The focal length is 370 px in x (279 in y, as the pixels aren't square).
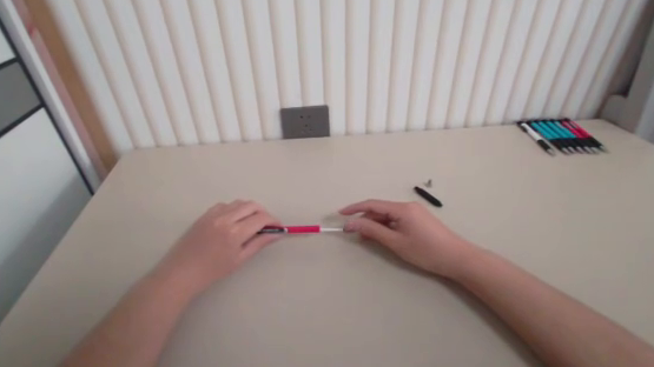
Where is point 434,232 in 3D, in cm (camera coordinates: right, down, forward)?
(10.9, 6.0, 43.3)

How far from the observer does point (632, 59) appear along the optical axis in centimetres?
64.9

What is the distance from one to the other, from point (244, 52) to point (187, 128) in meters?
0.224

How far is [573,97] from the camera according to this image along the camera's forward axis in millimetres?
737

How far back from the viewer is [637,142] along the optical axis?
28.60 inches

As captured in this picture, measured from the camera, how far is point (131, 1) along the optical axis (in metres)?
0.442

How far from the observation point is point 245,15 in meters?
0.483

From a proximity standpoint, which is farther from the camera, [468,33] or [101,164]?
[101,164]

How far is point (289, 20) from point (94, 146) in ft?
1.560

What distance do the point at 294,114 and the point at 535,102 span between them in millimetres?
474

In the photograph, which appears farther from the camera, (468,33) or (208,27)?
(468,33)

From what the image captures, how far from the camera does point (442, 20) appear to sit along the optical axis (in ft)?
1.774

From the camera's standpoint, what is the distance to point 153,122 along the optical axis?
2.104 feet

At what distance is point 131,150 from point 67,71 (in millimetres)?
224

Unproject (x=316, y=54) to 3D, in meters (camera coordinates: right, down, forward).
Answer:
(-0.015, -0.269, 0.558)

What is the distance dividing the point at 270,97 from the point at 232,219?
299 millimetres

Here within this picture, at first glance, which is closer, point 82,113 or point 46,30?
point 46,30

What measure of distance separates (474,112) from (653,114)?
1.008 feet

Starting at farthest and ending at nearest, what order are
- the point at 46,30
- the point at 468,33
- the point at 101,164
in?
1. the point at 101,164
2. the point at 468,33
3. the point at 46,30

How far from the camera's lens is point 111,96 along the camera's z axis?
58.6cm

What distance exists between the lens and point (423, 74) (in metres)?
0.633

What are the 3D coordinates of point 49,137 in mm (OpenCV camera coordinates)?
(-448, -92, 583)

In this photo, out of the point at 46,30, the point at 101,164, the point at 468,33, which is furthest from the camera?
the point at 101,164
